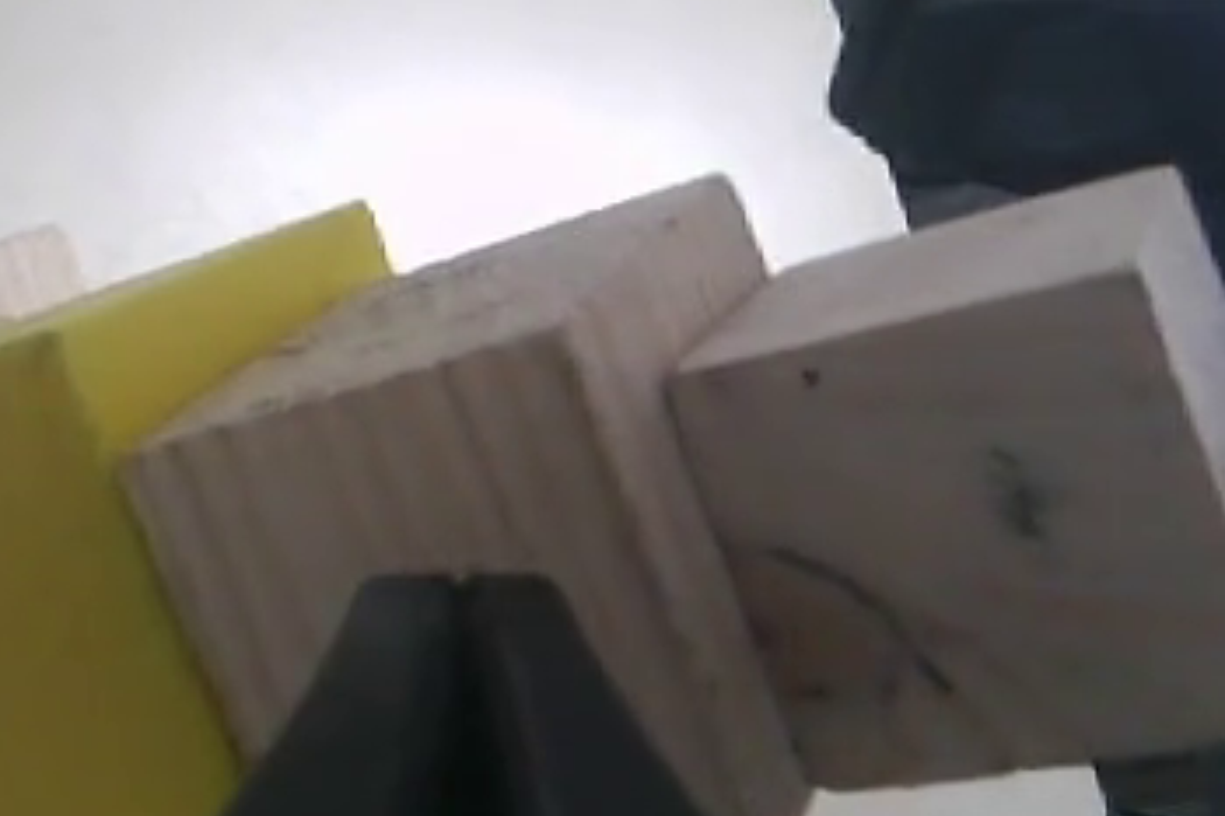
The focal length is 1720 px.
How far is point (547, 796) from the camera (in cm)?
8.6
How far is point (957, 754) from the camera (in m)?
0.14
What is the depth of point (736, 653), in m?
0.15
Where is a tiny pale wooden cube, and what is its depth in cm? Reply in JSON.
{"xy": [474, 418], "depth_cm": 14.4}
